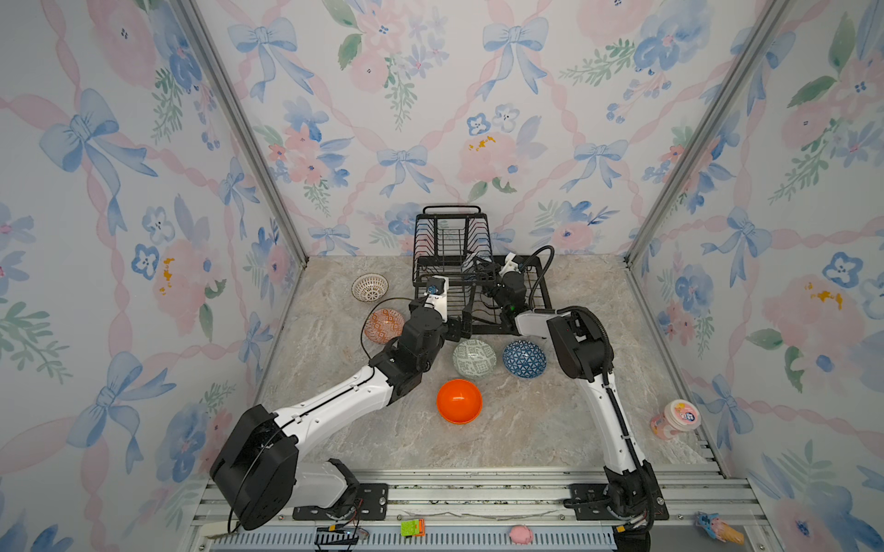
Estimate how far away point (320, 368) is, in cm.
96.3
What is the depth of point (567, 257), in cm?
123.1
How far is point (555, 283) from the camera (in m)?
1.159
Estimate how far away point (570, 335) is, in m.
0.685
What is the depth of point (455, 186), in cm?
104.9
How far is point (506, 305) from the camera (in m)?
0.939
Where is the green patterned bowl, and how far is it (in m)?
(474, 359), 0.961 m
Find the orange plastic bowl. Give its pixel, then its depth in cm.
(459, 401), 87.3 cm
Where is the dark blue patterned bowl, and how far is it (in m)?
(525, 359), 0.963 m
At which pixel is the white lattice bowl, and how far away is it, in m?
(371, 287), 1.116 m
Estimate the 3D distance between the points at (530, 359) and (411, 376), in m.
0.468
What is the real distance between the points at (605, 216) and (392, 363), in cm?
88.7
